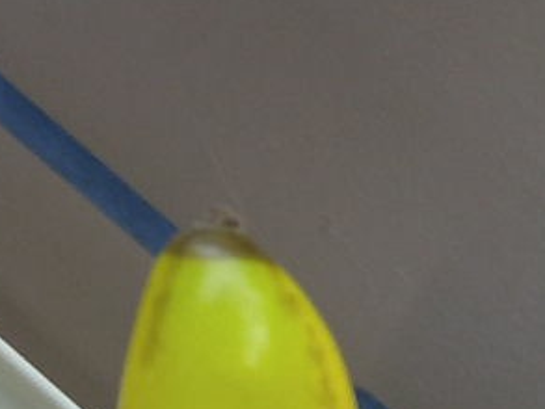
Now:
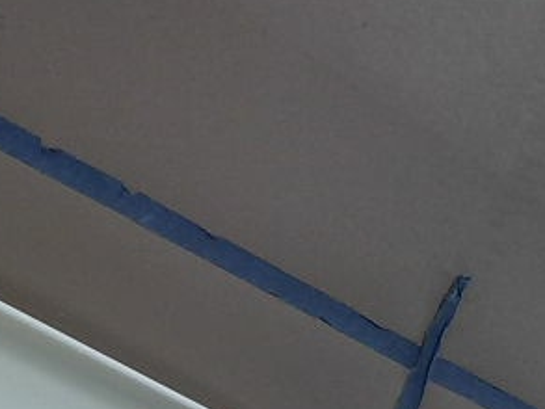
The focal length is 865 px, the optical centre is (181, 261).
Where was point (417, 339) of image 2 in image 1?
out of view
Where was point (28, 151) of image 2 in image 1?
hidden
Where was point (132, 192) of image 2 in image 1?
out of view
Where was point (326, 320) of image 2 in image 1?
out of view
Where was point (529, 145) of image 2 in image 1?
out of view
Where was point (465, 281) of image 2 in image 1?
out of view
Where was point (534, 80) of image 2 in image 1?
out of view
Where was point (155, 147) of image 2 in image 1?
out of view
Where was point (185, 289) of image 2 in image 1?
out of view
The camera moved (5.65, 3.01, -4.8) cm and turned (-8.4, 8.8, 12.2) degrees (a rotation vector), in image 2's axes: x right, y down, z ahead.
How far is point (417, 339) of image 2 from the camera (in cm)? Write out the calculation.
Same point in image 1: out of view, so can't triangulate
Depth ≈ 33.3 cm
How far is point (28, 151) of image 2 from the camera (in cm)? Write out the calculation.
Same point in image 1: hidden, so can't triangulate
Depth ≈ 28.1 cm
